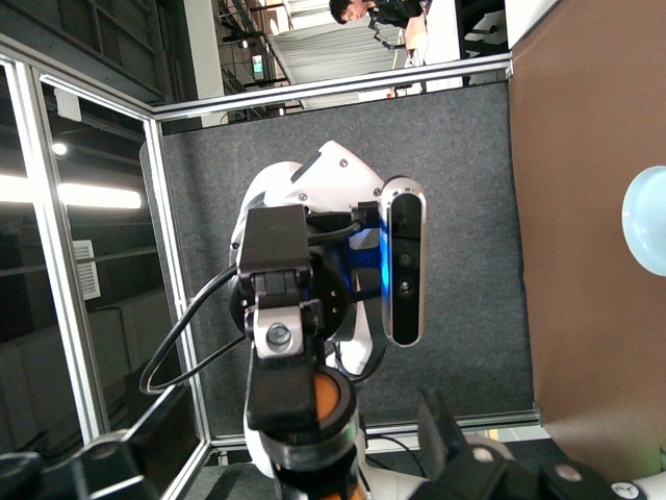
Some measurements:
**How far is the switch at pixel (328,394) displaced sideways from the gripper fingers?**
0.3 inches right.

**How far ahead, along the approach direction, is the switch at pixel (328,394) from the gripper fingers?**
0.7 inches.

